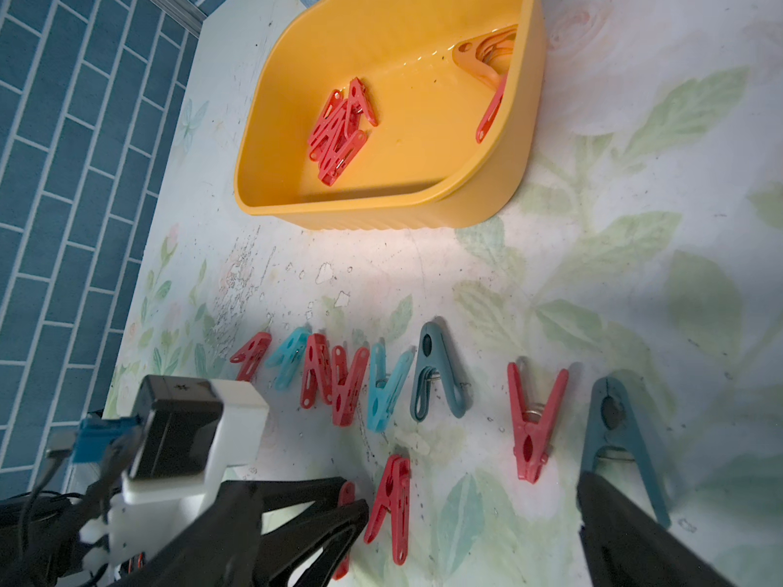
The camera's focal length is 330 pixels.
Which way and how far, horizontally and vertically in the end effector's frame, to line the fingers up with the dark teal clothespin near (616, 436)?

3.6 inches right; 1.1 inches down

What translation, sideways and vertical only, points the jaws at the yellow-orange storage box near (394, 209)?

0.4 inches left; 1.9 inches up

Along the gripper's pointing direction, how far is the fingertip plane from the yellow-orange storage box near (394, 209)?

4.9 inches

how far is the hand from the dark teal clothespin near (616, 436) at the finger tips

4.2 inches

